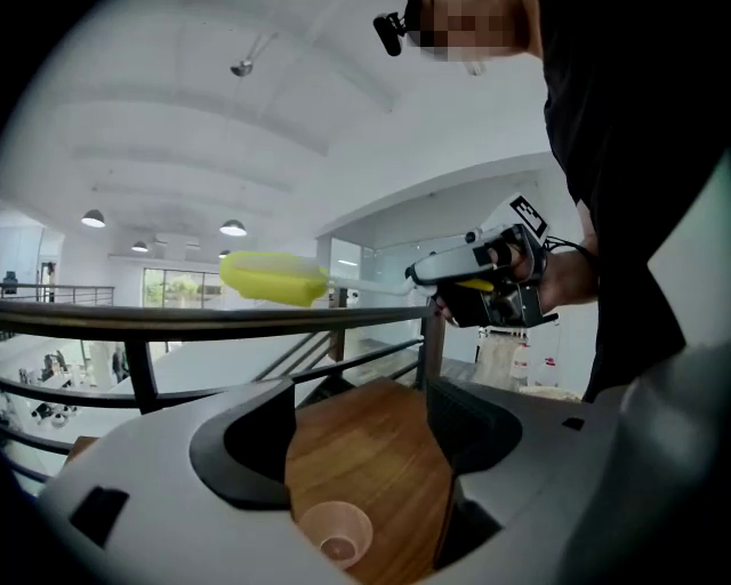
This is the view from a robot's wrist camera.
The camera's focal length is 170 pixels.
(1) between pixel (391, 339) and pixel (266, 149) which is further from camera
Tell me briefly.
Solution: Looks like pixel (391, 339).
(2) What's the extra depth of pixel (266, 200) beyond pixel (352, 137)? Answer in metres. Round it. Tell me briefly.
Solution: 1.7 metres.
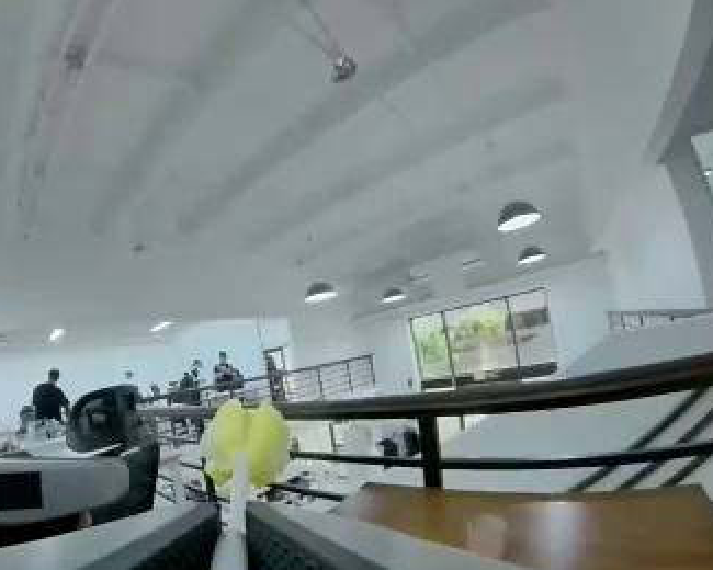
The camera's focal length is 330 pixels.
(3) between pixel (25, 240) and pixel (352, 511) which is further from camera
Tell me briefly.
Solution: Looks like pixel (25, 240).
